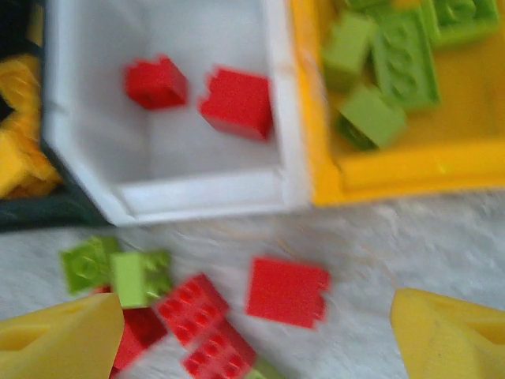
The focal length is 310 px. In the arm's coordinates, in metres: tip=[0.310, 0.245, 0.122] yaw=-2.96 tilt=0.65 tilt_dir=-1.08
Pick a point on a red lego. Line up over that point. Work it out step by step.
Red lego: at (286, 288)
Spot straight below the gripper: (288, 279)
Offset right in the picture ≈ -0.001 m
Offset up in the picture ≈ -0.005 m
Picture right, in the arm's axes = (cos(yaw), sin(yaw)) = (cos(-2.96), sin(-2.96)) = (-0.984, -0.181)
Picture up, in the arm's axes = (-sin(yaw), cos(yaw)) = (0.181, -0.984)
Move = offset right * picture right + offset up * picture up = -0.001 * (-0.984, -0.181) + (-0.005) * (0.181, -0.984) = (0.000, 0.005) m
Goal = tip + move = (0.310, 0.245) + (0.000, 0.005) = (0.310, 0.250) m
Distance to move = sqrt(0.000^2 + 0.005^2) = 0.005 m
Lined up before moving (within 0.02 m)? 0.005 < 0.02, so yes
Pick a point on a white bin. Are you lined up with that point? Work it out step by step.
White bin: at (147, 166)
Spot straight below the gripper: (288, 279)
Offset right in the picture ≈ -0.100 m
Offset up in the picture ≈ 0.075 m
Picture right, in the arm's axes = (cos(yaw), sin(yaw)) = (cos(-2.96), sin(-2.96)) = (-0.984, -0.181)
Picture up, in the arm's axes = (-sin(yaw), cos(yaw)) = (0.181, -0.984)
Move = offset right * picture right + offset up * picture up = -0.100 * (-0.984, -0.181) + 0.075 * (0.181, -0.984) = (0.112, -0.056) m
Goal = tip + move = (0.310, 0.245) + (0.112, -0.056) = (0.422, 0.189) m
Distance to move = sqrt(0.112^2 + (-0.056)^2) = 0.125 m
Lined up (within 0.02 m)? 0.125 >= 0.02, so no
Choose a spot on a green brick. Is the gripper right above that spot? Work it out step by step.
Green brick: at (404, 65)
Spot straight below the gripper: (288, 279)
Offset right in the picture ≈ 0.073 m
Offset up in the picture ≈ 0.121 m
Picture right, in the arm's axes = (cos(yaw), sin(yaw)) = (cos(-2.96), sin(-2.96)) = (-0.984, -0.181)
Picture up, in the arm's axes = (-sin(yaw), cos(yaw)) = (0.181, -0.984)
Move = offset right * picture right + offset up * picture up = 0.073 * (-0.984, -0.181) + 0.121 * (0.181, -0.984) = (-0.050, -0.132) m
Goal = tip + move = (0.310, 0.245) + (-0.050, -0.132) = (0.260, 0.113) m
Distance to move = sqrt((-0.050)^2 + (-0.132)^2) = 0.141 m
Lined up (within 0.02 m)? 0.141 >= 0.02, so no
